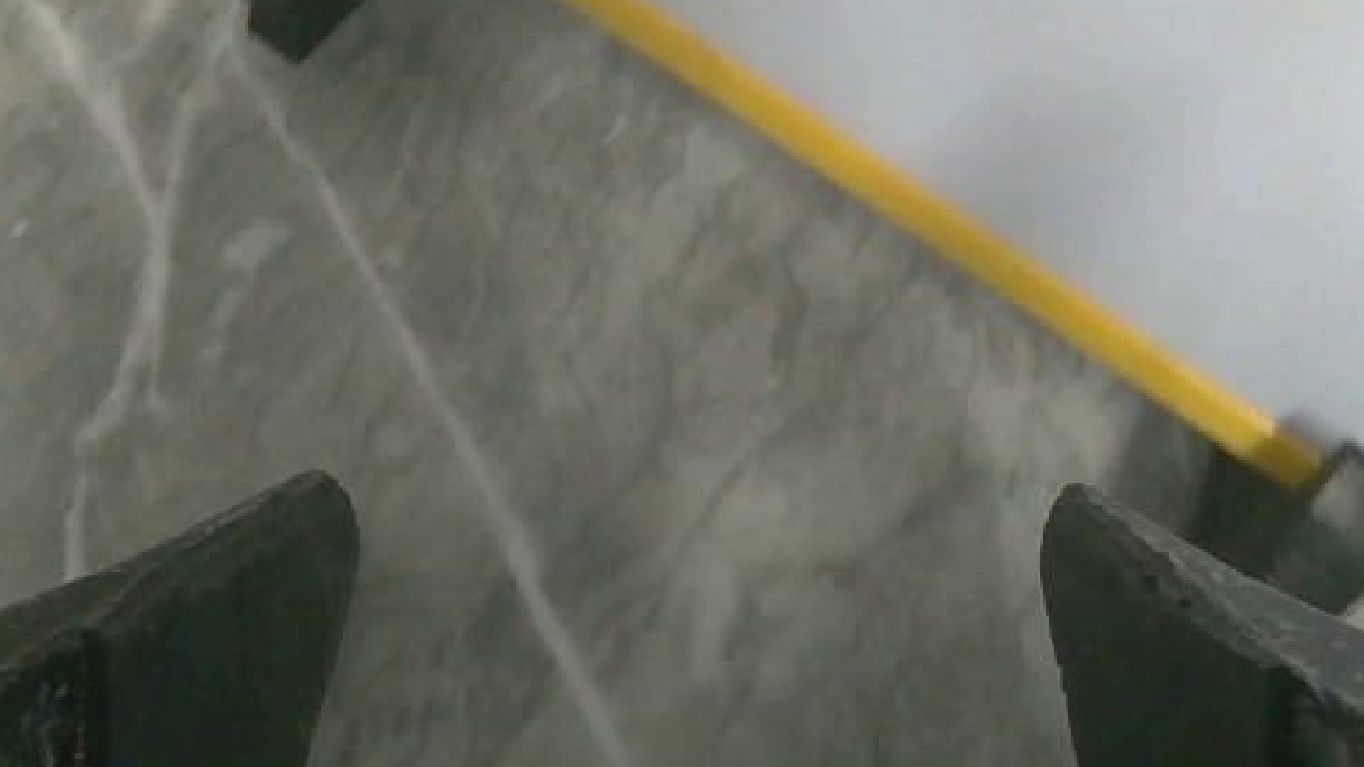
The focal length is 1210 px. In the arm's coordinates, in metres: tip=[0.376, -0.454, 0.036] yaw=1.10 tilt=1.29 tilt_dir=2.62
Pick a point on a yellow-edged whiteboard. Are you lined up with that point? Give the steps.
Yellow-edged whiteboard: pixel (1234, 15)
Going straight down, the gripper lands at: (676, 525)
Offset right in the picture ≈ 0.054 m
Offset up in the picture ≈ 0.048 m
Picture right, in the arm's axes = (cos(yaw), sin(yaw)) = (cos(1.10), sin(1.10)) = (0.454, 0.891)
Picture up, in the arm's axes = (-sin(yaw), cos(yaw)) = (-0.891, 0.454)
Move = offset right × picture right + offset up × picture up = 0.054 × (0.454, 0.891) + 0.048 × (-0.891, 0.454) = (-0.018, 0.070) m
New position = tip + move = (0.376, -0.454) + (-0.018, 0.070) = (0.358, -0.384) m
Length of the move = √((-0.018)² + 0.070²) = 0.072 m
Lined up (within 0.02 m)? 0.072 ≥ 0.02, so no
